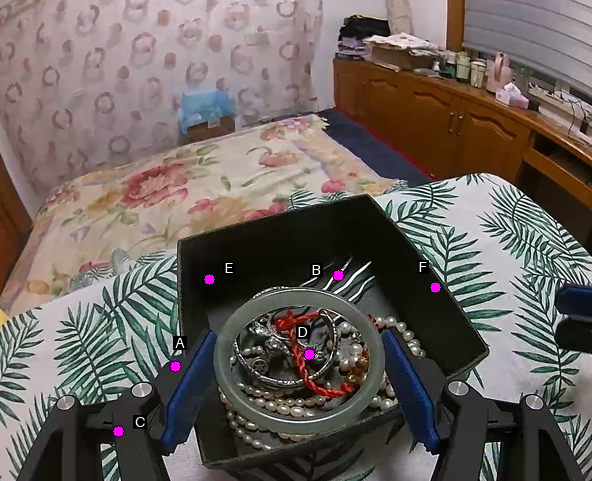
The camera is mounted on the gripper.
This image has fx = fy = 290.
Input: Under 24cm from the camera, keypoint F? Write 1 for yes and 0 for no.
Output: 1
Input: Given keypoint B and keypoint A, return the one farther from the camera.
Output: keypoint B
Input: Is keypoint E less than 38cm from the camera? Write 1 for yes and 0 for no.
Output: 1
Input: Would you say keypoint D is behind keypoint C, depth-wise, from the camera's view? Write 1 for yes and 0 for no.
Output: 1
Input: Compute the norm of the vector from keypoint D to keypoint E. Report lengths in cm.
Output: 7.8
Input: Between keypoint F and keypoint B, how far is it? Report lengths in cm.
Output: 8.2
